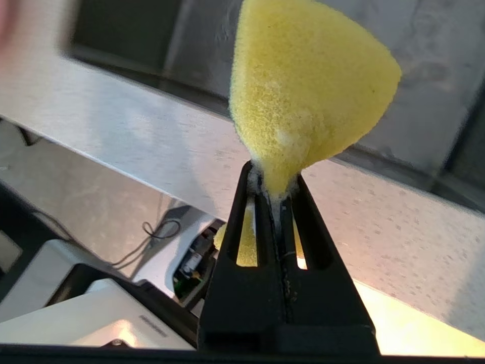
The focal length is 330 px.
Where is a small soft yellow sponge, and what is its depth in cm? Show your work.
Location: (317, 72)
Opposite edges: (234, 120), (360, 26)
Apparent size = √((360 - 234)² + (120 - 26)²) = 157 px
Real size ≈ 4.8 cm
Depth = focal length × real size / apparent size = 330 × 4.8 / 157 = 10.1 cm
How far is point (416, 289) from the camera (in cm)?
29.6
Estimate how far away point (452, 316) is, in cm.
29.0
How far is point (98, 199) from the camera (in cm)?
151.1
